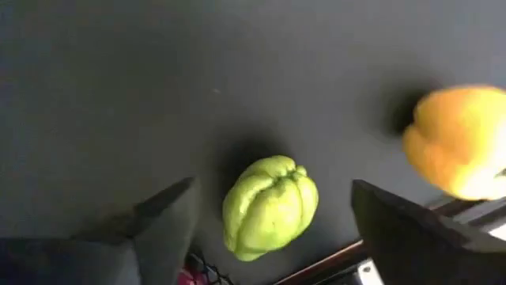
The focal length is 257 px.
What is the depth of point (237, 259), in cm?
27.5
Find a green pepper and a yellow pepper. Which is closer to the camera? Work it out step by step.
Green pepper: at (270, 207), depth ≈ 14.4 cm
Yellow pepper: at (463, 141), depth ≈ 16.6 cm
Comparison: 14.4 < 16.6
Closer to the camera: green pepper
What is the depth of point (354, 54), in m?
0.182
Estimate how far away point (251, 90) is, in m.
0.181
